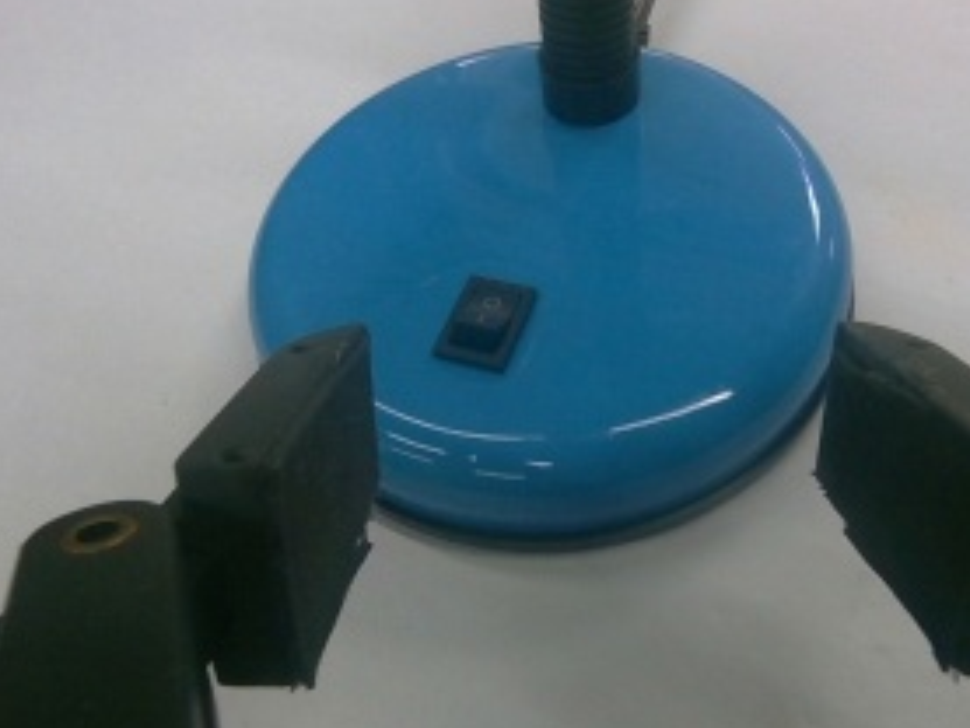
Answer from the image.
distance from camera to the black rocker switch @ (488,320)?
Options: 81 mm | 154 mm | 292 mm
154 mm

